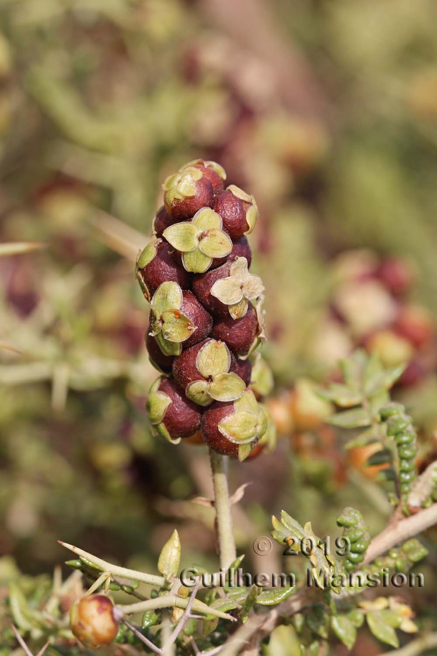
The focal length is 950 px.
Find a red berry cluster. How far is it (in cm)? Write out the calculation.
Location: (204, 312)
Opposite edges: (199, 159), (212, 448)
Size in the image = √((212 - 199)² + (448 - 159)²) = 289 px
Real size ≈ 2.6 cm
Distance = focal length × real size / size in the image = 950 × 2.6 / 289 = 8.5 cm
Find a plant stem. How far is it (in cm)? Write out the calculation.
Location: (223, 510)
Opposite edges: (217, 453), (228, 567)
Size in the image = √((228 - 217)² + (567 - 453)²) = 115 px
Real size ≈ 1.1 cm
Distance = focal length × real size / size in the image = 950 × 1.1 / 115 = 9.1 cm
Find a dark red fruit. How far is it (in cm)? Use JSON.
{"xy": [190, 367], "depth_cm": 8.7}
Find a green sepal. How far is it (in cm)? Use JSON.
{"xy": [239, 427], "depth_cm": 8.7}
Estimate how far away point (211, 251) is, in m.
0.084
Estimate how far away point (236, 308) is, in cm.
8.6
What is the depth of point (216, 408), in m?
0.089
